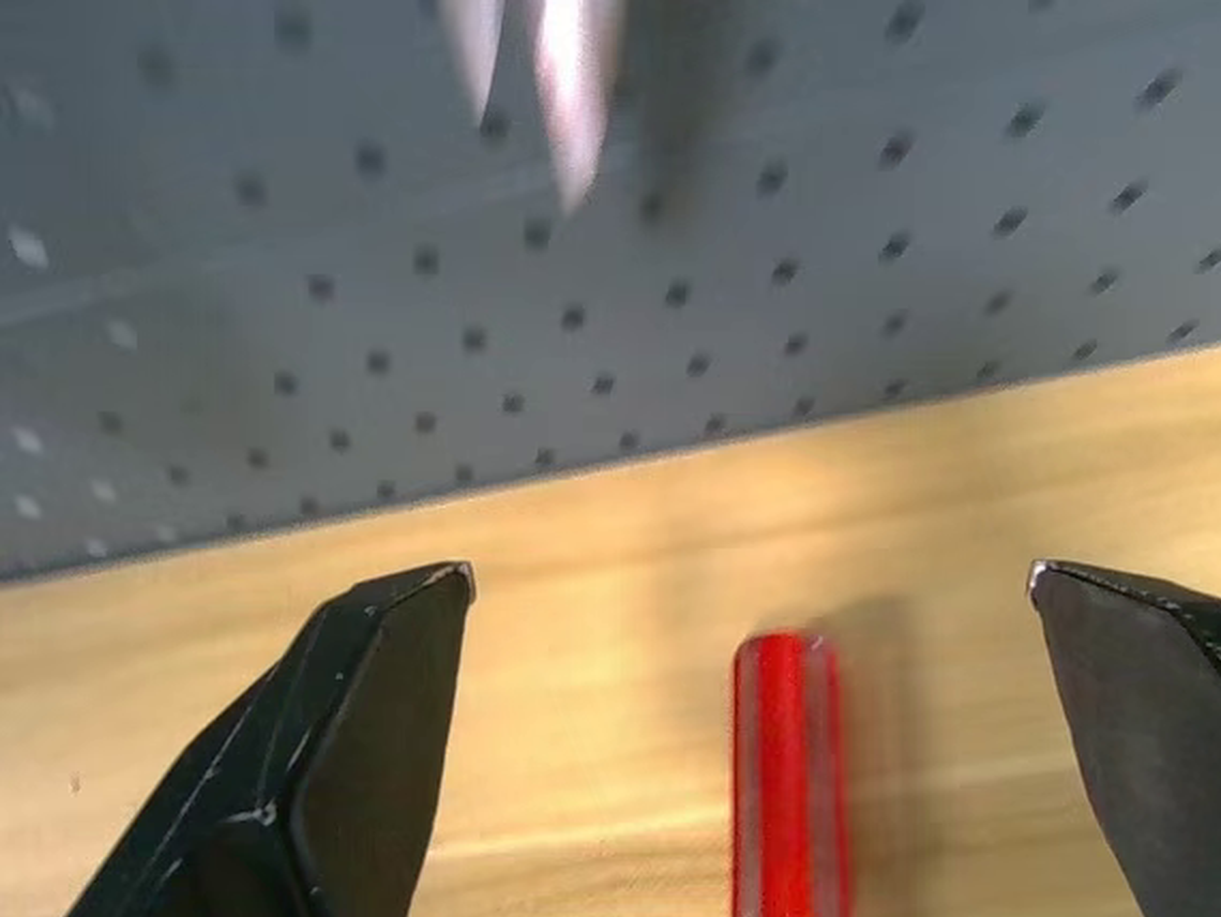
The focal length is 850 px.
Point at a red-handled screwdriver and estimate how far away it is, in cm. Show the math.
Pixel: (789, 785)
Opposite edges: (734, 817), (847, 812)
Size in pixels = √((847 - 734)² + (817 - 812)²) = 113 px
Physical size ≈ 2.4 cm
Distance = focal length × physical size / size in pixels = 850 × 2.4 / 113 = 18.1 cm
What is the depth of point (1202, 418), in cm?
20.5
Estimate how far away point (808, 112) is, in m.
0.146
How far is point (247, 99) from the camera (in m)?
0.138
